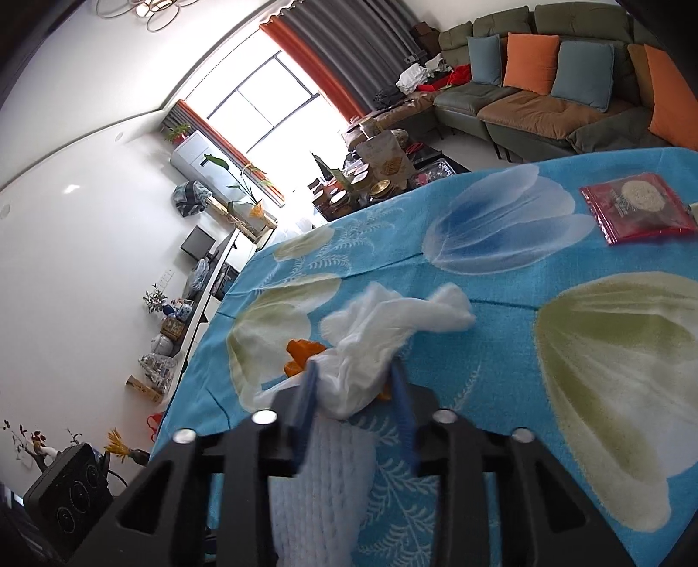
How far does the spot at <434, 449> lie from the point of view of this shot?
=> Its depth is about 6.7 centimetres.
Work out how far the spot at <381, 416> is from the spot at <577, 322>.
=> About 11.4 centimetres.
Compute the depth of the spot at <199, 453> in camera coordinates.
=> It's about 6.2 centimetres away.
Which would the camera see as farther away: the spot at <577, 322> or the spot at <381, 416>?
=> the spot at <381, 416>
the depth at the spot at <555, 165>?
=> The spot at <555, 165> sits about 14.9 centimetres away.
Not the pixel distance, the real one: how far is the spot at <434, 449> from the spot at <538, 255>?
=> It comes to 12.6 centimetres.
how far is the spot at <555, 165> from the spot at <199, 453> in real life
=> Somewhere around 27.6 centimetres.
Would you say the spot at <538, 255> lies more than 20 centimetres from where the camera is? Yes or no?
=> no
